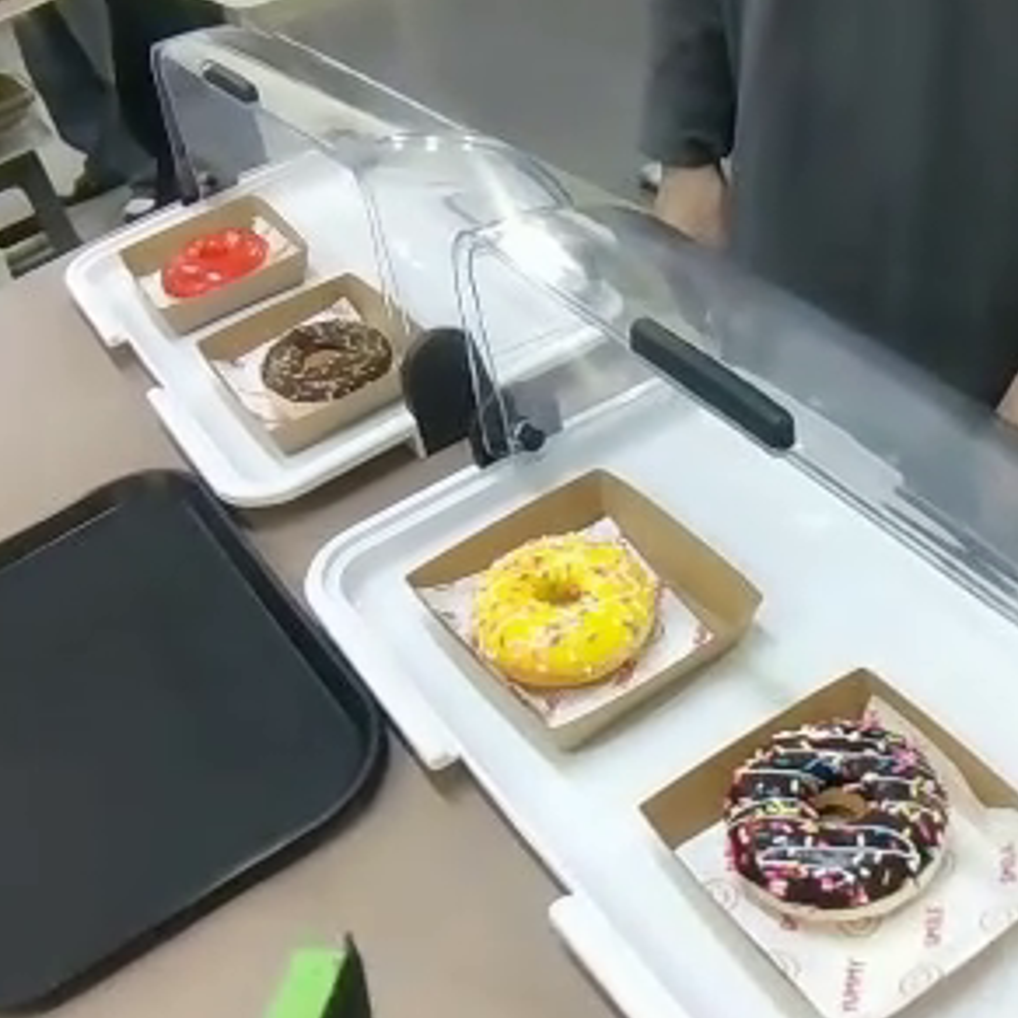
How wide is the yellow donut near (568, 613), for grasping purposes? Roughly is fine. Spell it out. ten centimetres
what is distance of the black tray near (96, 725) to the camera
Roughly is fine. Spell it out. sixty-four centimetres
